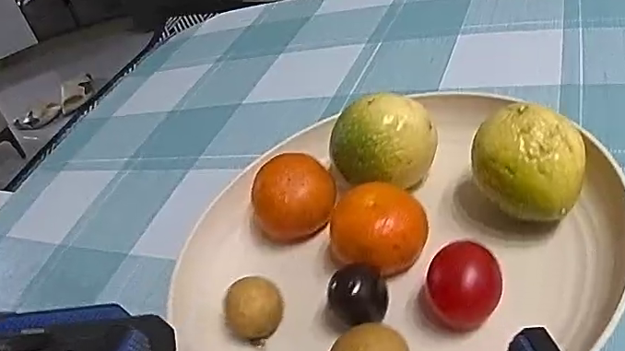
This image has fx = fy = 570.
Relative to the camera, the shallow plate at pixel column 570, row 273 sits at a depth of 21.6 centimetres.
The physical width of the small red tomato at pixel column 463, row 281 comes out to 3.1 centimetres.
